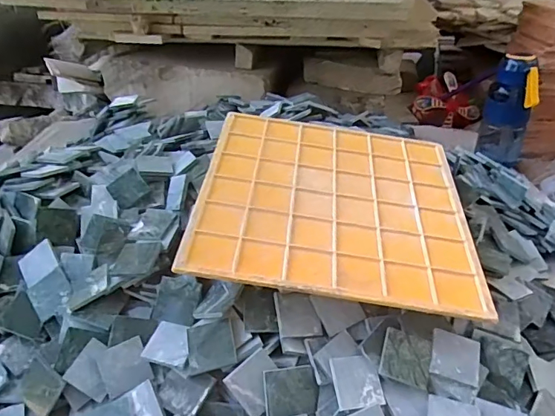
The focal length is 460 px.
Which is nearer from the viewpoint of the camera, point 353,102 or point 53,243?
point 53,243

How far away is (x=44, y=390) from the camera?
1.567 feet

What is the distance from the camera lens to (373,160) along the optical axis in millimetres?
643

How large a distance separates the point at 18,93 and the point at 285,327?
4.057 ft

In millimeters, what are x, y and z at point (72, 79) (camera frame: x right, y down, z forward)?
(-523, -327, 1165)

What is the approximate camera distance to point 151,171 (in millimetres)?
654

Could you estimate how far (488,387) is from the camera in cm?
46.8

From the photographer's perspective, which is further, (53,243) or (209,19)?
(209,19)

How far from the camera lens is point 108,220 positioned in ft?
1.930

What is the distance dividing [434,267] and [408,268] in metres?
0.031

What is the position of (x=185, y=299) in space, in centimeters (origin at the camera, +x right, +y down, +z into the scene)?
(-10.4, 10.4, 52.0)

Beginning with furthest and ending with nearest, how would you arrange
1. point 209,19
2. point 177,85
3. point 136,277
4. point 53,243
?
point 177,85
point 209,19
point 53,243
point 136,277

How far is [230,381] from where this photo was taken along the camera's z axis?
0.451 meters

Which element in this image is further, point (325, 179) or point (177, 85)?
point (177, 85)

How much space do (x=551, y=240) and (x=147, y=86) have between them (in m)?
0.958

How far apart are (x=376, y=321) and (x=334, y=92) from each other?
84.7cm

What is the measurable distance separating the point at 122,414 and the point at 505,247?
489 millimetres

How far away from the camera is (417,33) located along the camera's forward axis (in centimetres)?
101.6

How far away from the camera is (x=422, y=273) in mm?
492

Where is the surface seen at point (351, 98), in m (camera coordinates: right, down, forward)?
(0.193, -0.285, 1.201)

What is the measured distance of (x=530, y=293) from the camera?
1.827 ft

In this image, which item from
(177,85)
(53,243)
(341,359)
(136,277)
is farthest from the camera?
(177,85)

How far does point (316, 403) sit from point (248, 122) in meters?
0.395
